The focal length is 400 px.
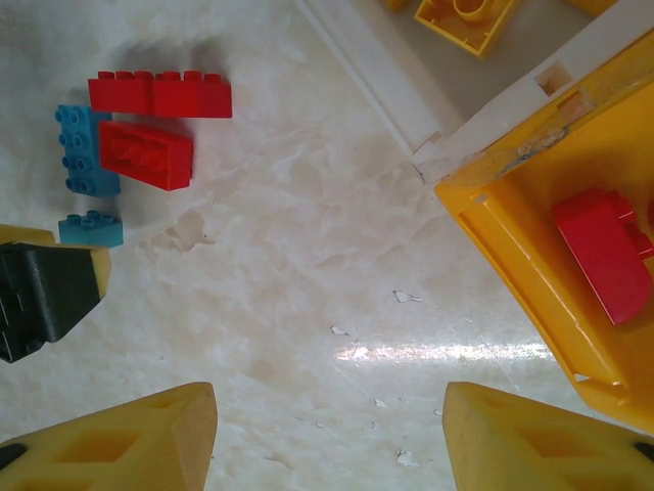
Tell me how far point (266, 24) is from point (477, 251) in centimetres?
16.8

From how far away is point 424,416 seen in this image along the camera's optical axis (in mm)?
249

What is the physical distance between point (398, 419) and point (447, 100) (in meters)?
0.193

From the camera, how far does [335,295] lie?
25.2 cm

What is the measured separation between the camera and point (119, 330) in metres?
0.365

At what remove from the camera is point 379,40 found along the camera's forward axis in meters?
0.157

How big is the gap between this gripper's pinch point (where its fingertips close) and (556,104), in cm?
9.8

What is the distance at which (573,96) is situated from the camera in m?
0.106

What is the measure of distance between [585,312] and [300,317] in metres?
0.166

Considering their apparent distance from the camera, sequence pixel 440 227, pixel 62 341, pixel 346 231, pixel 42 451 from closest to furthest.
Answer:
pixel 42 451, pixel 440 227, pixel 346 231, pixel 62 341

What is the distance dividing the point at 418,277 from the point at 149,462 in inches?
7.16

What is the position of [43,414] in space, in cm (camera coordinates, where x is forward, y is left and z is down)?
(48.3, 34.5, 20.0)

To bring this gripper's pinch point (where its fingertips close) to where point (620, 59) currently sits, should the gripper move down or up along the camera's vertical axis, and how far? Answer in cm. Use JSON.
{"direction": "up", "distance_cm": 8.3}

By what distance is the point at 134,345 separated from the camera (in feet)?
1.183

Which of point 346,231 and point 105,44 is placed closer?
point 346,231

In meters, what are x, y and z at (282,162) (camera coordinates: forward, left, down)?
(0.241, 0.027, -0.052)

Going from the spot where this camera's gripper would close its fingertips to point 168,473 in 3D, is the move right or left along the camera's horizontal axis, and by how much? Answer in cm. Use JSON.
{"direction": "left", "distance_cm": 2.8}

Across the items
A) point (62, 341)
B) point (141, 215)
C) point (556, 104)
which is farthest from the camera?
point (62, 341)

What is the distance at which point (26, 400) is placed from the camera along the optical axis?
0.493 meters

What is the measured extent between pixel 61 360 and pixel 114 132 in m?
0.292

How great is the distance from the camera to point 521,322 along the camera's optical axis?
20.7 centimetres

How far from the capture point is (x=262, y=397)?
30.8 cm

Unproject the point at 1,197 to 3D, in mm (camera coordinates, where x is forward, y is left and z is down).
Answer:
(387, 317, -51)

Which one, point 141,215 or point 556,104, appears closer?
point 556,104

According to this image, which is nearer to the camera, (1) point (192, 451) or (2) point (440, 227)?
(1) point (192, 451)

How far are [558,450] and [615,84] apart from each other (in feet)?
0.293

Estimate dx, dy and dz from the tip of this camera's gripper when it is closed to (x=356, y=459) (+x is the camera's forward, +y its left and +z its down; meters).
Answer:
(0.191, -0.020, 0.114)
